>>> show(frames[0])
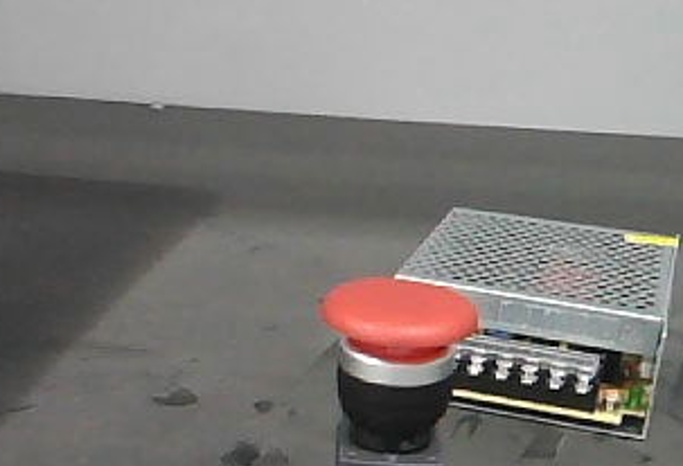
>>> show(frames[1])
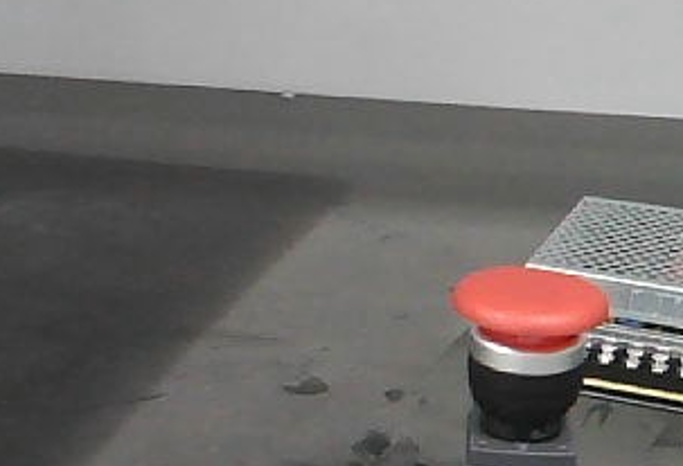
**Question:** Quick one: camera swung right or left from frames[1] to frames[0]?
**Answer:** Right

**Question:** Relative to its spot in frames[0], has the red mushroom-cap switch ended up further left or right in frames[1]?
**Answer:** Right

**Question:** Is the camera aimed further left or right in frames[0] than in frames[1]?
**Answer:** Right

